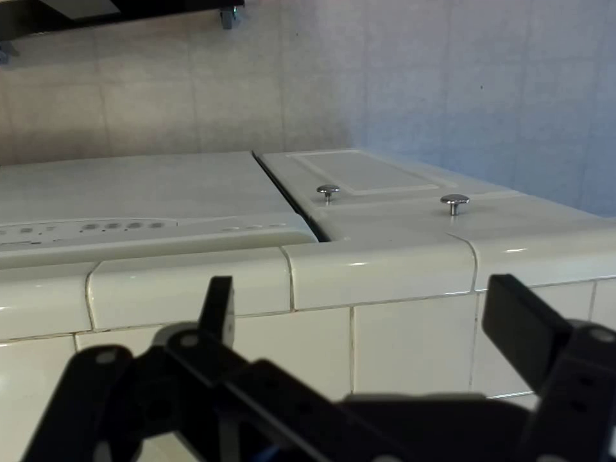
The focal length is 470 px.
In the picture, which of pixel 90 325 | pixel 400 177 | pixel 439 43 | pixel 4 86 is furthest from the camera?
pixel 439 43

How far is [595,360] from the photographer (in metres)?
0.106

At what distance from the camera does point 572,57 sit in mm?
1431

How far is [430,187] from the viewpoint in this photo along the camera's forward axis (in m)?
0.700

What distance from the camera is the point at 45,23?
93.6cm

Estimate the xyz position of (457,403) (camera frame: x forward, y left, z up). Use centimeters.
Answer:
(9.8, -3.0, -3.5)

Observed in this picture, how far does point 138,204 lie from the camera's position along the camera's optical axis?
0.598 m

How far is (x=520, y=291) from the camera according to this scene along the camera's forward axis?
14.6 centimetres

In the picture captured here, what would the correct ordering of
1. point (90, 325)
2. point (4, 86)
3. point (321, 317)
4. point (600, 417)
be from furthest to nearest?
point (4, 86) > point (321, 317) > point (90, 325) > point (600, 417)

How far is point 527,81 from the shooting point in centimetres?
142.5

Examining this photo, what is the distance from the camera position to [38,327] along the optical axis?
346mm

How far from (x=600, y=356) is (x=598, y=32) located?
1.631 m

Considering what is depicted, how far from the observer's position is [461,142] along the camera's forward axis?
1434mm

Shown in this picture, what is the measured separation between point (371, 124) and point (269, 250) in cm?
102.8

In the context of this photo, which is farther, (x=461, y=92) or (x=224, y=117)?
(x=461, y=92)

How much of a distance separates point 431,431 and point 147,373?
6.3cm

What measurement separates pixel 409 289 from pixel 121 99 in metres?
1.034

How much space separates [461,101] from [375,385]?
1.163 metres

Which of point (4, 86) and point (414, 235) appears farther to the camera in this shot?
point (4, 86)

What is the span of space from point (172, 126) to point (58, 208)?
2.261ft

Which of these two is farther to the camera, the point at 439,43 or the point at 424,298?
the point at 439,43

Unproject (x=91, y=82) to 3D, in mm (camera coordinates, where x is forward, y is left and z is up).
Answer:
(1155, 547, 376)

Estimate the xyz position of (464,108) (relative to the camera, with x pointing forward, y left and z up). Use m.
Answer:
(1.406, -0.451, 0.356)
